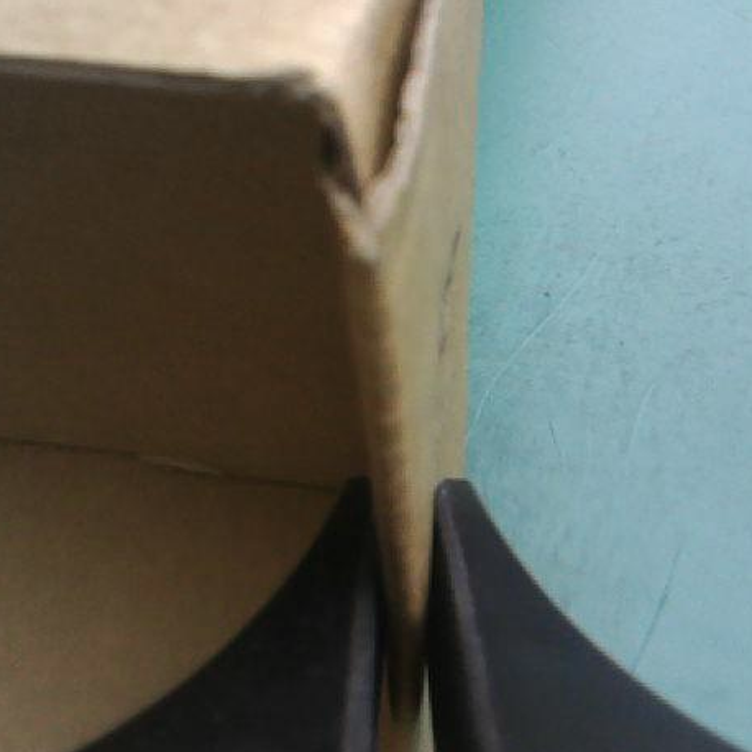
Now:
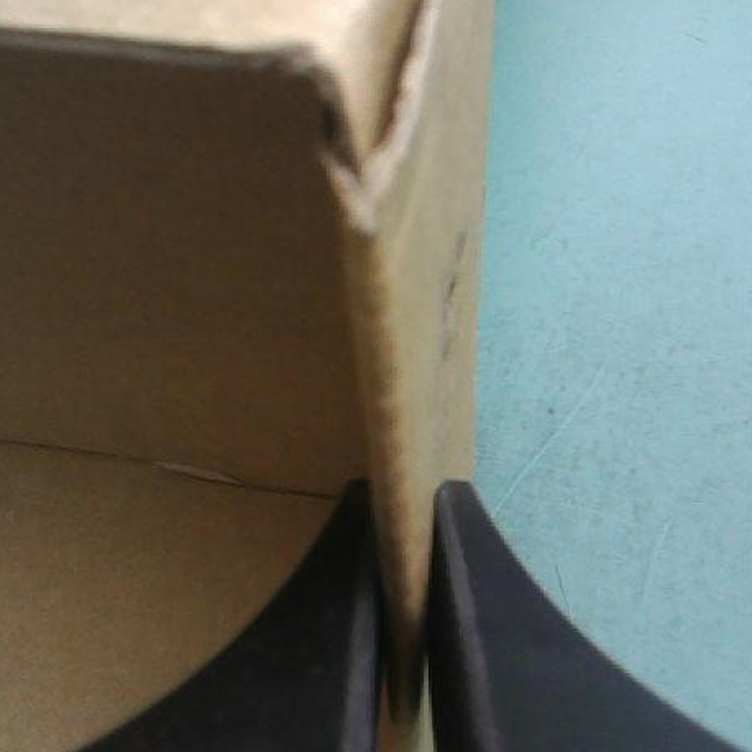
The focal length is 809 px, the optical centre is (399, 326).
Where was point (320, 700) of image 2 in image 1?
on the gripper
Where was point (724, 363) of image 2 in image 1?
[707, 253]
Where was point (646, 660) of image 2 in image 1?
[631, 498]
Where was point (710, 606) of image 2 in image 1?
[689, 453]
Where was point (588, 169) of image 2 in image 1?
[583, 89]
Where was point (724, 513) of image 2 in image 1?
[704, 377]
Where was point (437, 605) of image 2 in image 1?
on the gripper
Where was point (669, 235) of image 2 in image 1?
[658, 145]
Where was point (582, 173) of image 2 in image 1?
[577, 92]
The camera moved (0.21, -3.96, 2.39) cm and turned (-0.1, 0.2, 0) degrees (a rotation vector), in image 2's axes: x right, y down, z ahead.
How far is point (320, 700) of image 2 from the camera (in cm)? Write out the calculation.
Match in image 1: it moves with the camera, so can't triangulate
Estimated depth ~ 6.7 cm
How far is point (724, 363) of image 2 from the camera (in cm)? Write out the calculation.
Match in image 1: (707, 253)
Lens distortion: small
Without the rotation = (707, 253) rotated by (0.1, -0.2, 0) degrees = (704, 252)
Disparity in y = 252 - 363 = -111 px
Pixels from centre = 252 - 326 = -74 px
Depth = (focal length * move down - pixels from centre * move ahead) / disparity = (809 * (-3.96) - (-74) * 2.39) / (-111) = (-3203.64 - (-176.86)) / (-111) = -3026.78 / (-111) = 27.3 cm
